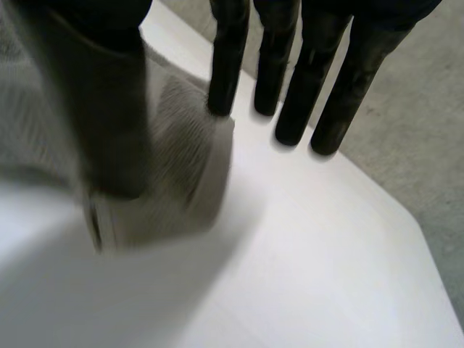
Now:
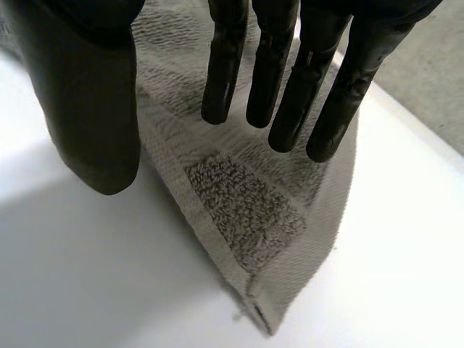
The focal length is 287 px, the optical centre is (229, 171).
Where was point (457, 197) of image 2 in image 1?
[334, 208]
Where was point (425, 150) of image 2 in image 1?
[314, 164]
